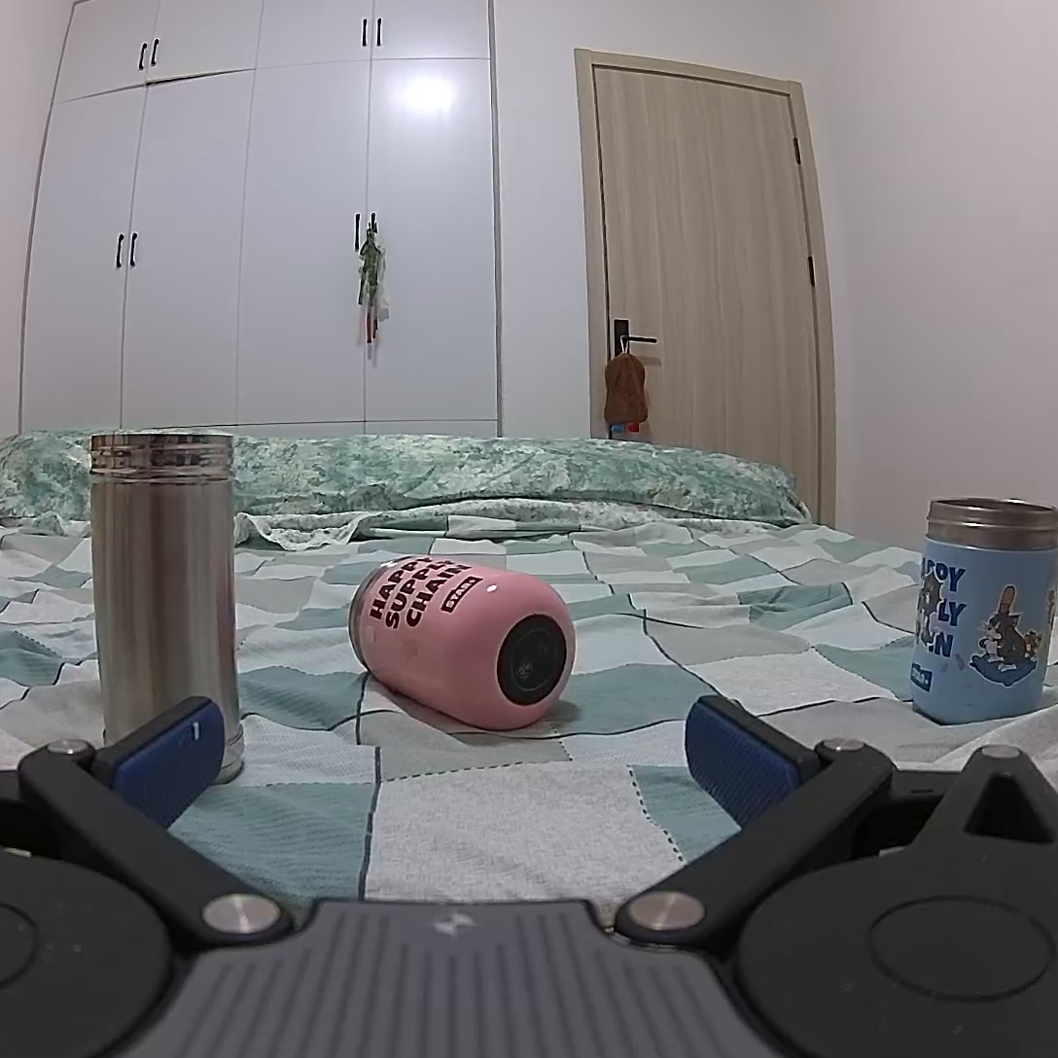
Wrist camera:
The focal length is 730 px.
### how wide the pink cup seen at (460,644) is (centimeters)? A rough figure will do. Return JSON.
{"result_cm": 7}

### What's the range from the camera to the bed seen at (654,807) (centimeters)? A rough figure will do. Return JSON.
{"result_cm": 24}

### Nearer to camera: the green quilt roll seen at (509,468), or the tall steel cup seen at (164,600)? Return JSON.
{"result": "tall steel cup"}

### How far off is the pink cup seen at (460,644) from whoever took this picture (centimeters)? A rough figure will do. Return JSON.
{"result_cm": 33}

